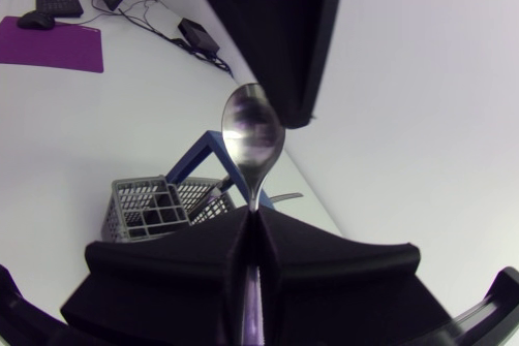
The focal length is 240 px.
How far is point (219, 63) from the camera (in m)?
0.94
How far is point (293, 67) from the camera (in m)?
0.08
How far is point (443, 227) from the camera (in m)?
0.49
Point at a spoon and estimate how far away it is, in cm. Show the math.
Pixel: (252, 130)
Edge pixels: (230, 155), (284, 135)
Span in the image = sqrt((284 - 230)^2 + (155 - 135)^2) = 58 px
Real span: about 2.7 cm
Distance = focal length * real span / span in the image = 240 * 2.7 / 58 = 11.2 cm
